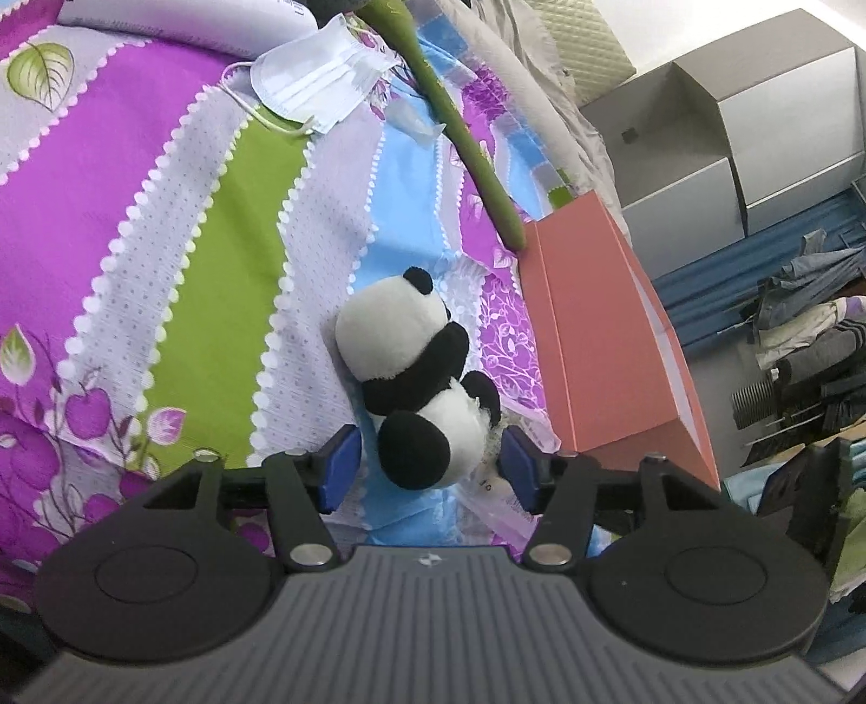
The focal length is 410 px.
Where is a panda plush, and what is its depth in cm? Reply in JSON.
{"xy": [401, 343], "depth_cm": 15.9}
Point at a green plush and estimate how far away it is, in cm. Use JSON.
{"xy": [389, 18], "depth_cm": 40.9}
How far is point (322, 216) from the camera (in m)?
0.224
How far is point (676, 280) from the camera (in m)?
2.304
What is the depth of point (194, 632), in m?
0.037
